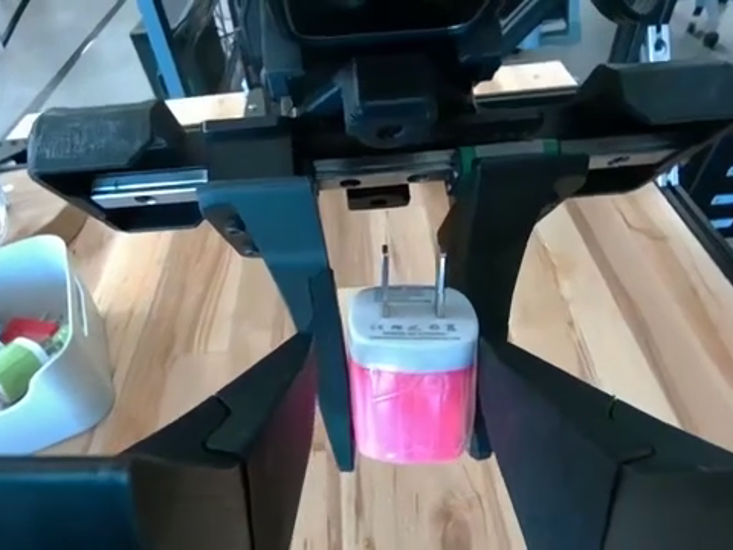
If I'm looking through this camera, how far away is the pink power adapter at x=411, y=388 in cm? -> 11.0 centimetres
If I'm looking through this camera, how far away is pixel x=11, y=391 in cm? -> 31.9 centimetres
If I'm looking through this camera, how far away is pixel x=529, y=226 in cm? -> 12.8 centimetres
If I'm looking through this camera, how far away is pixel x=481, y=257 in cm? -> 13.0 centimetres
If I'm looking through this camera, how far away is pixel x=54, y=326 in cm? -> 38.5 centimetres
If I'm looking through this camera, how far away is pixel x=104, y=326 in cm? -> 41.5 centimetres
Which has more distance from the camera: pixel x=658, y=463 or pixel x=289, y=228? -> pixel x=289, y=228
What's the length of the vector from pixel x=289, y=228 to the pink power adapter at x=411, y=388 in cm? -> 4.9 centimetres
